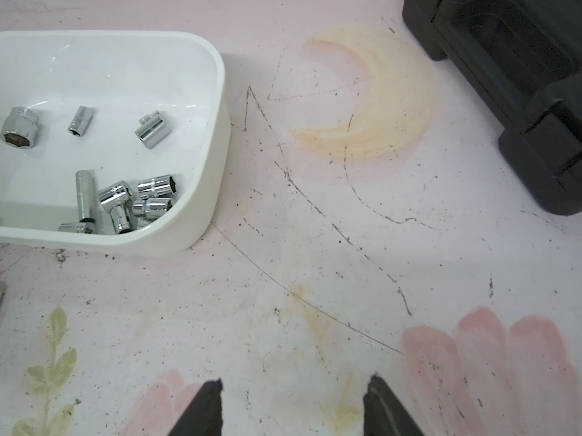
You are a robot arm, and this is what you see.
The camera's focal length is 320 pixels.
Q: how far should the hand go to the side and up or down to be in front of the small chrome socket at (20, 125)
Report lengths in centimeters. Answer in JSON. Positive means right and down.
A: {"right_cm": -24.5, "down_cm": -2.8}
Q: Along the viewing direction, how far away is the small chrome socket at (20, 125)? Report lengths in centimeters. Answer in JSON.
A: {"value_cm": 28.9}
